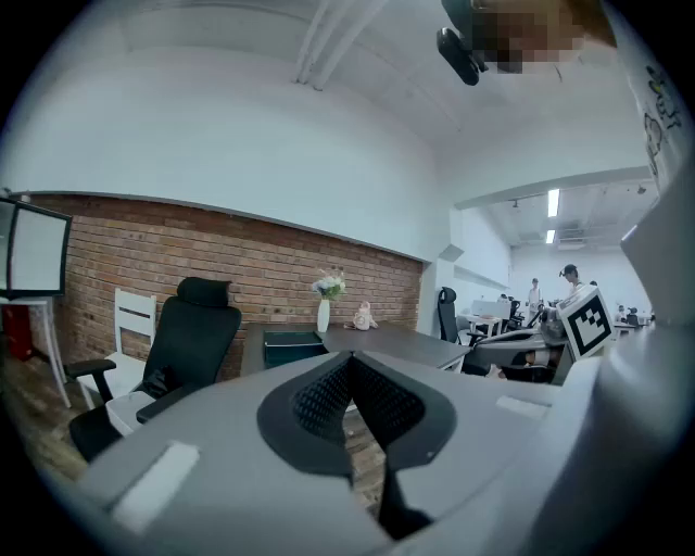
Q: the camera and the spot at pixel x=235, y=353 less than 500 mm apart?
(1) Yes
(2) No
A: 2
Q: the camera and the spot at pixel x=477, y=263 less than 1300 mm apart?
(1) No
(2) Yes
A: 1
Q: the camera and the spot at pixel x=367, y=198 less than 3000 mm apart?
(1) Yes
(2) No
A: 1
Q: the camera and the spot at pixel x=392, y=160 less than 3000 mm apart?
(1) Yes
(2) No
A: 1
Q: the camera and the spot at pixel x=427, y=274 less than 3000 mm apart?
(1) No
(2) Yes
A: 2
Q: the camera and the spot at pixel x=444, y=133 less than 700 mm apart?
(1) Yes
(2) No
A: 2
